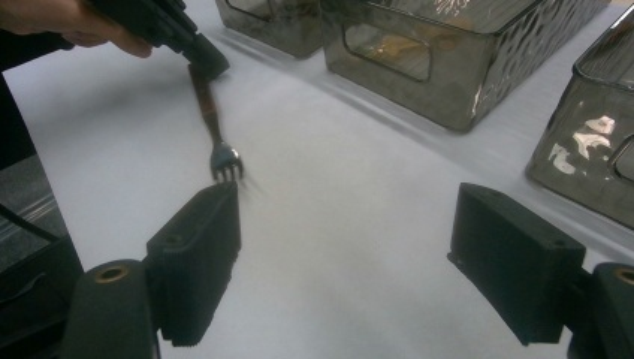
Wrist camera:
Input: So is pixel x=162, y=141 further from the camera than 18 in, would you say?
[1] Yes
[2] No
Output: 2
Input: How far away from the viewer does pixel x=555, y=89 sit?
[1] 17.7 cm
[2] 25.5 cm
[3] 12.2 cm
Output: 2
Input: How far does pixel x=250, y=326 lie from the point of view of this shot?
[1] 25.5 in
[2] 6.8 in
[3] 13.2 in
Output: 2
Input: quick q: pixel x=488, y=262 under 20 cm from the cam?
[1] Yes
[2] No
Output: 1
